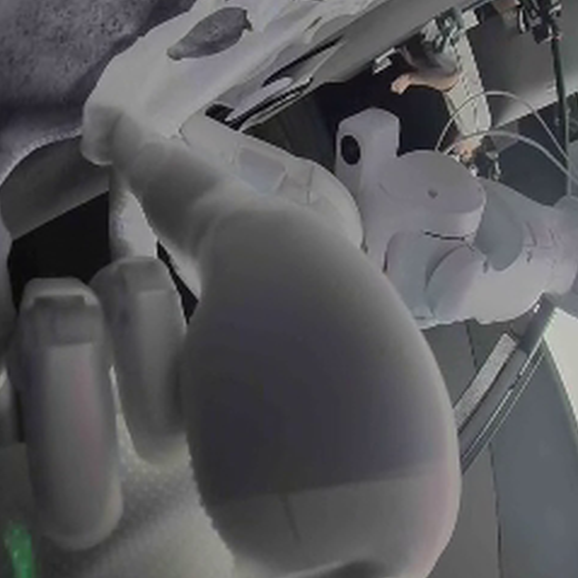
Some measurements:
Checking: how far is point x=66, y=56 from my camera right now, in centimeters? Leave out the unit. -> 6.9
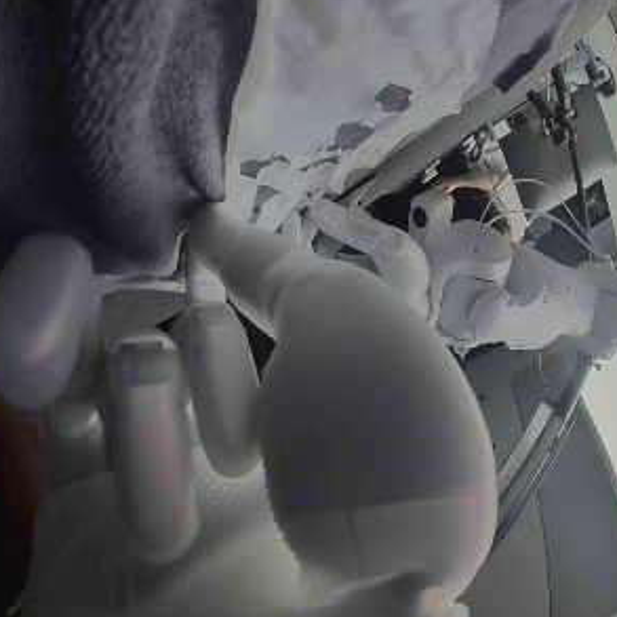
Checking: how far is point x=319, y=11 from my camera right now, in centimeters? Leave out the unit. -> 5.7
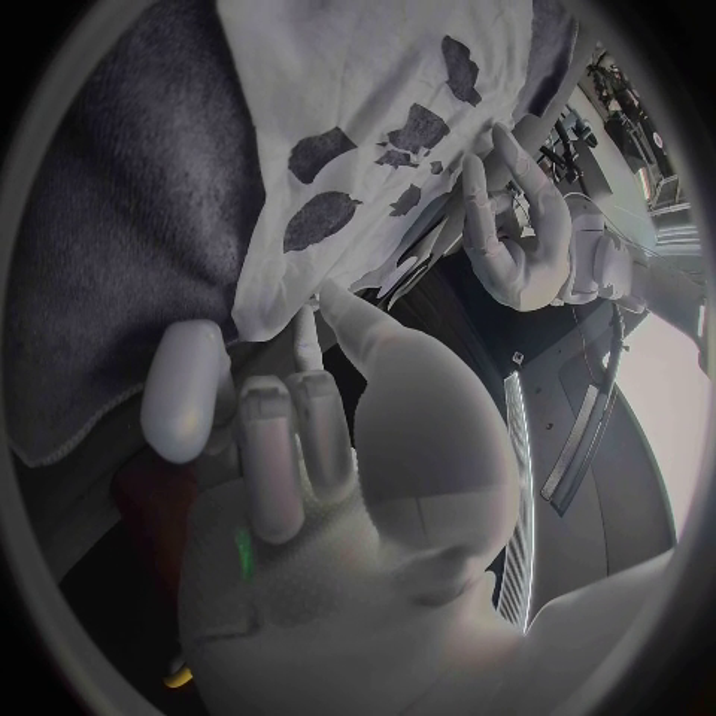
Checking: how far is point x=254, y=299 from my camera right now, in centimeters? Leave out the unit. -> 9.4
